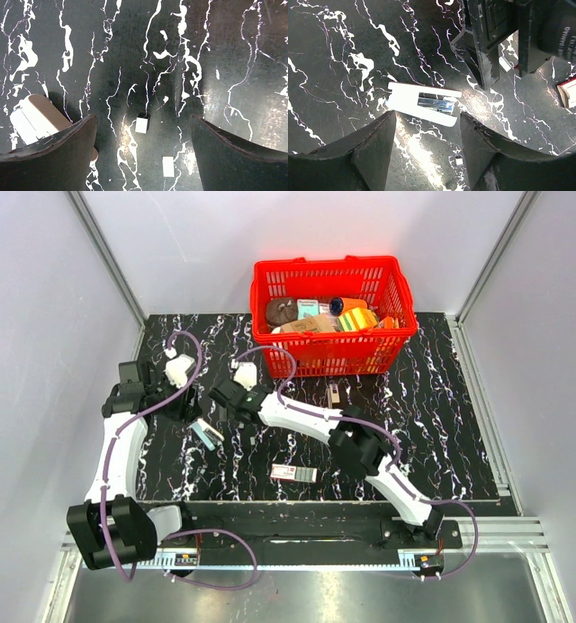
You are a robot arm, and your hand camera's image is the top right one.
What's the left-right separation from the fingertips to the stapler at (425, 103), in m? Left 0.005 meters.
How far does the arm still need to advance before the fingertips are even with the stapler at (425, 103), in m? 0.089 meters.
